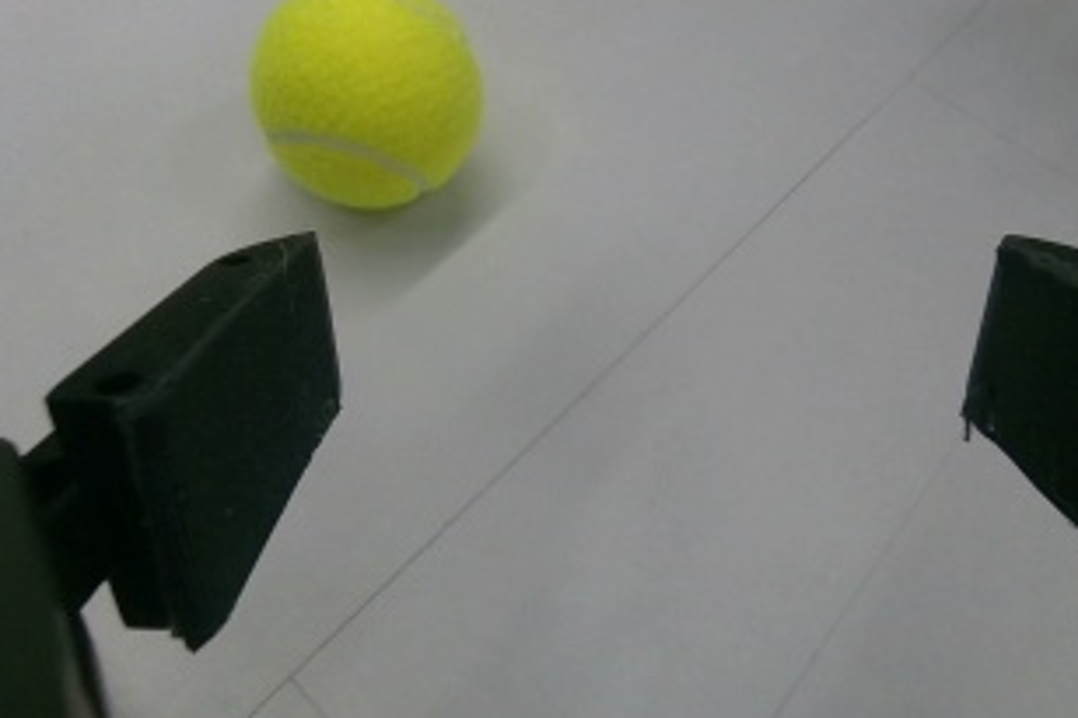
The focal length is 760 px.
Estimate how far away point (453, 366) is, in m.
0.221
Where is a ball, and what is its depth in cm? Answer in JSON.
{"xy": [365, 85], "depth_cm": 19.8}
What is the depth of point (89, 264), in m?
0.222
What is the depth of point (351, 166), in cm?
20.9
